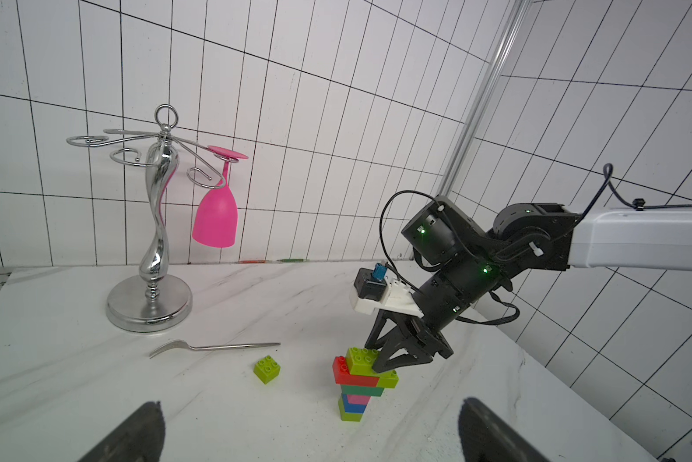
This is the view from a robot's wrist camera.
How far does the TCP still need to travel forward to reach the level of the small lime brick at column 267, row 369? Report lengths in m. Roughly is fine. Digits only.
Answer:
0.28
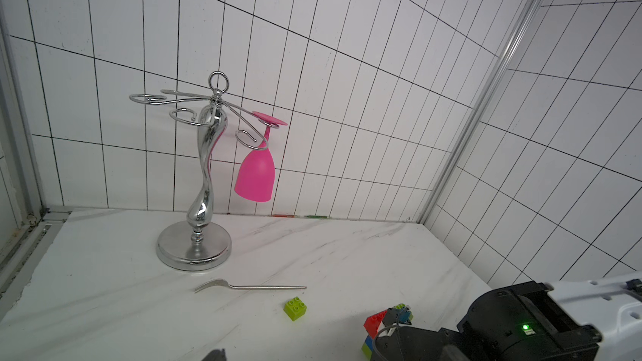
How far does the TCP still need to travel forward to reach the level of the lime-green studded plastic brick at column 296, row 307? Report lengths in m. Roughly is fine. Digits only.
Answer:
0.30
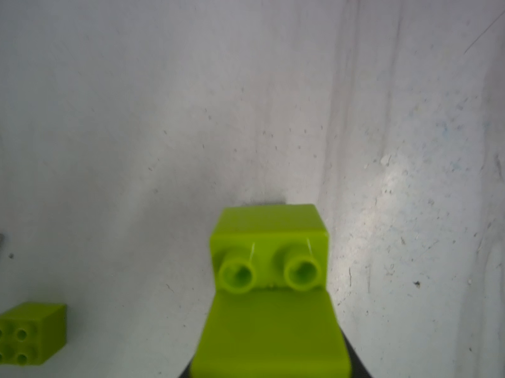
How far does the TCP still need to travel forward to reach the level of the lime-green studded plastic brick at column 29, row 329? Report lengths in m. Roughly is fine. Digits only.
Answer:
0.03
